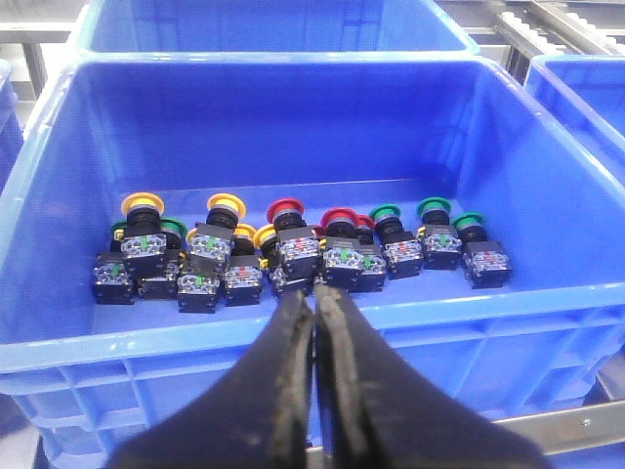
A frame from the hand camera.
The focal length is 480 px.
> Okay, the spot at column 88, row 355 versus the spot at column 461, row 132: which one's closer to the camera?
The spot at column 88, row 355
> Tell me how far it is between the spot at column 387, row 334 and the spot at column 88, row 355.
Around 15.4 cm
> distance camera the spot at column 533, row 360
Around 33.0 cm
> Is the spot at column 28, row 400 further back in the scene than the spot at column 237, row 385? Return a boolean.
True
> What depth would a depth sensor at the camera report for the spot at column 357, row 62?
Around 49.0 cm
